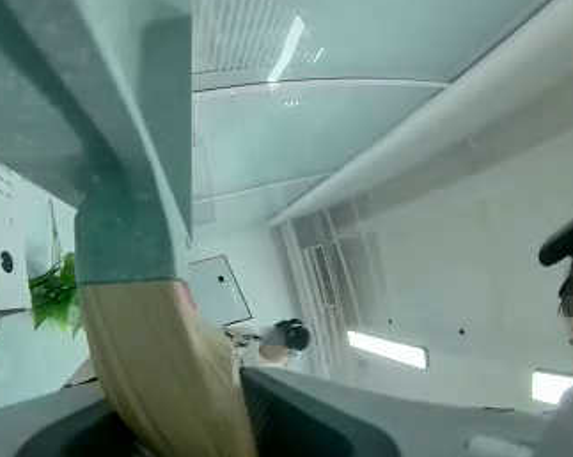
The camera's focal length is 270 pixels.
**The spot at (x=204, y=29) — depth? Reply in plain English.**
The camera is separated from the spot at (x=204, y=29) by 53.2 centimeters.

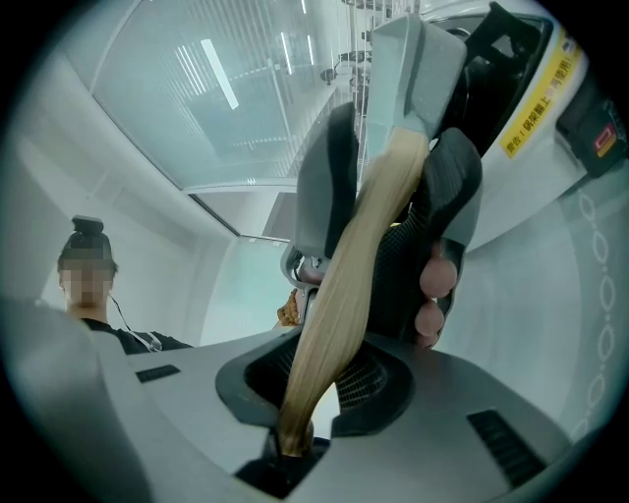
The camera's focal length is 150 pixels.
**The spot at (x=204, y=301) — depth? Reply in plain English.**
The camera is separated from the spot at (x=204, y=301) by 179.9 centimeters.

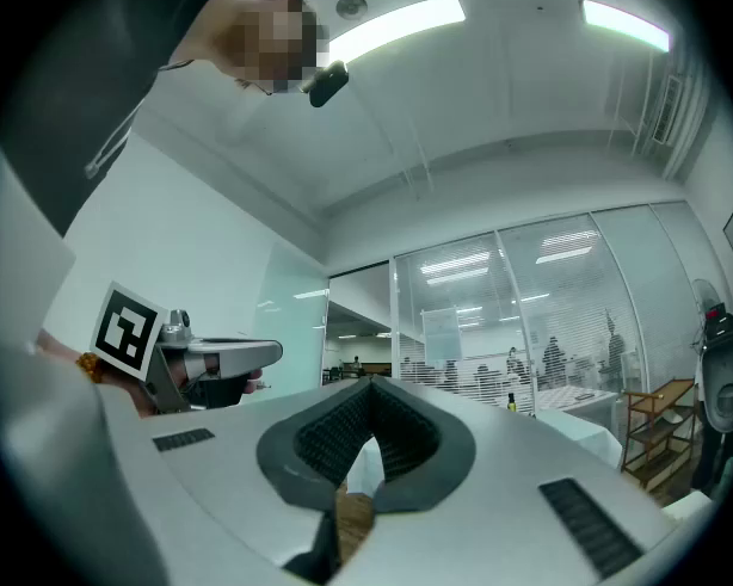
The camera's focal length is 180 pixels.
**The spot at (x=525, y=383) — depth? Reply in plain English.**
The camera is separated from the spot at (x=525, y=383) by 98.4 centimeters.

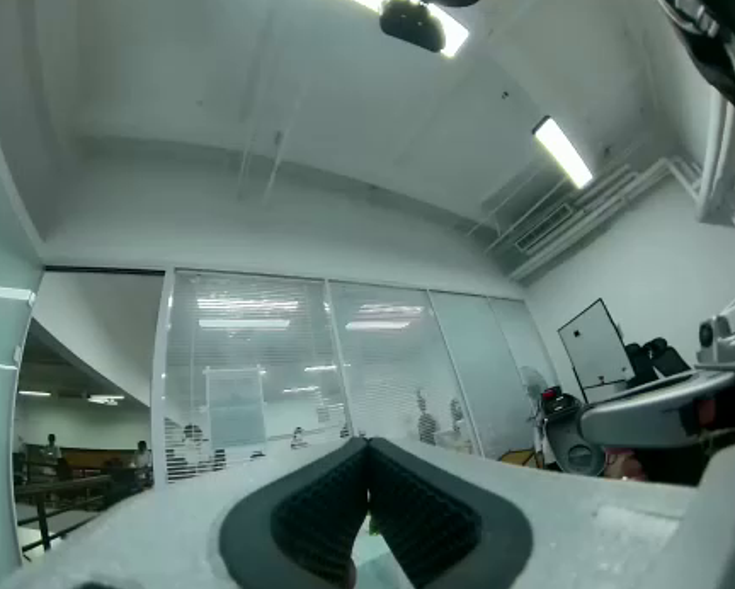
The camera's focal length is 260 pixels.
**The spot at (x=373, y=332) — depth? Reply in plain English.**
The camera is separated from the spot at (x=373, y=332) by 197.7 centimeters.

